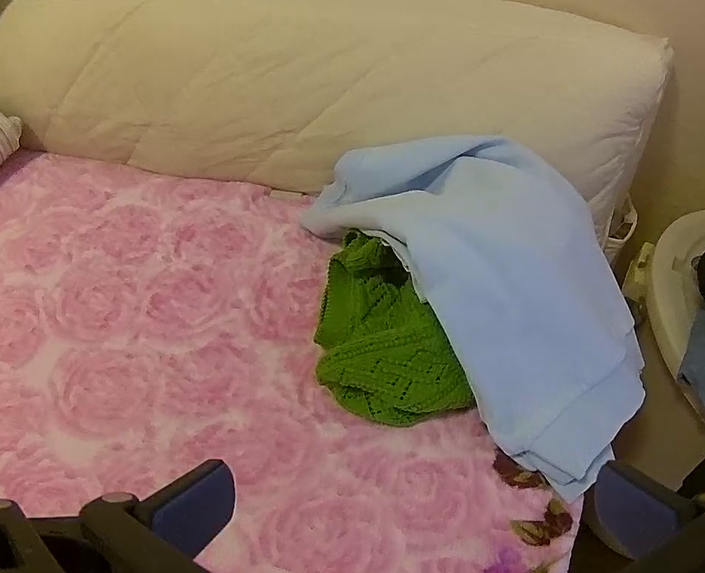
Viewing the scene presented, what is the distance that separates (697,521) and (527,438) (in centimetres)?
41.9

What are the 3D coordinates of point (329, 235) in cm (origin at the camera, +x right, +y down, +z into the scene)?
(-2.8, -6.1, 65.9)

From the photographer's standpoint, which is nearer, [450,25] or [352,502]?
[352,502]

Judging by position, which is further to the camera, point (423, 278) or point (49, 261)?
point (49, 261)

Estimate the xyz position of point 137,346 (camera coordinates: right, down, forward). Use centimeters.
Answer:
(-23.5, 6.1, 57.0)

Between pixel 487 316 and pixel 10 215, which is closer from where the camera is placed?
pixel 487 316

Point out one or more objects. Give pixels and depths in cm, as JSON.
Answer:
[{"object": "crumpled green knit", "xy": [386, 348], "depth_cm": 50.0}, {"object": "long white pillow", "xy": [293, 80], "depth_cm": 64.5}, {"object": "bed", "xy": [56, 318], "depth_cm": 59.7}, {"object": "light blue garment", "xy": [501, 303], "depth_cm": 48.9}]

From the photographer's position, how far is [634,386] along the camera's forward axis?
1.669ft

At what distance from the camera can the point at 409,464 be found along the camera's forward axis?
0.485 m

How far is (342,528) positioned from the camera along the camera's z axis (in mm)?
441

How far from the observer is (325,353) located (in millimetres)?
563

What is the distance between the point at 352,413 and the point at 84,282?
0.375m

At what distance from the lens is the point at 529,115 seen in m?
0.594

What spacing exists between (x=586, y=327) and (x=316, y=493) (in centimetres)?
30.1

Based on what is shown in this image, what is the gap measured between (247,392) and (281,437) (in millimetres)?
60

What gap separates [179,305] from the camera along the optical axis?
1.987ft

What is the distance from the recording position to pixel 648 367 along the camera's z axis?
623 millimetres

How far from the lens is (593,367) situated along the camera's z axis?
498 mm
